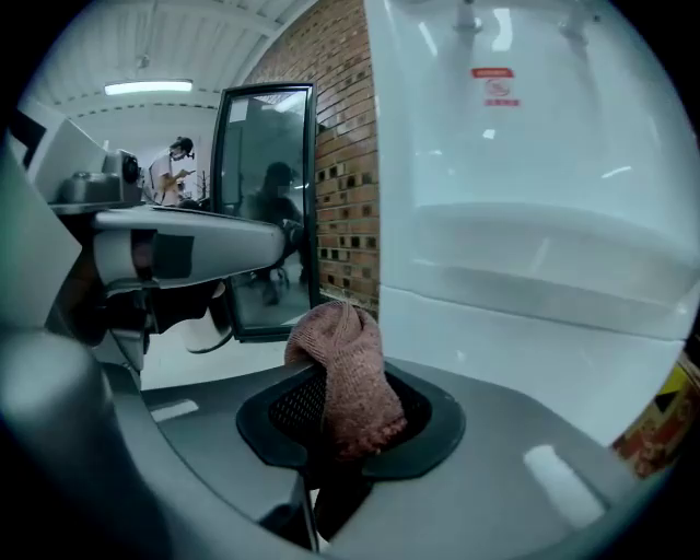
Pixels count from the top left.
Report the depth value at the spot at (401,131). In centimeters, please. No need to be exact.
Around 9 cm.
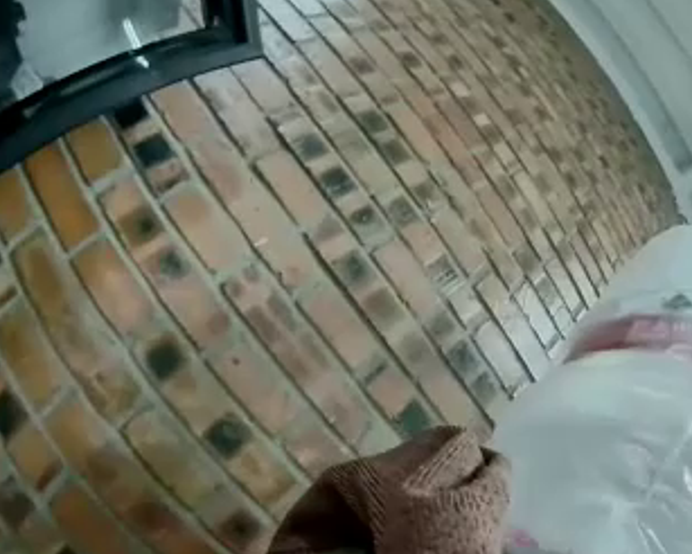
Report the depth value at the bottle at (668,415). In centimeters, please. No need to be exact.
Around 12 cm.
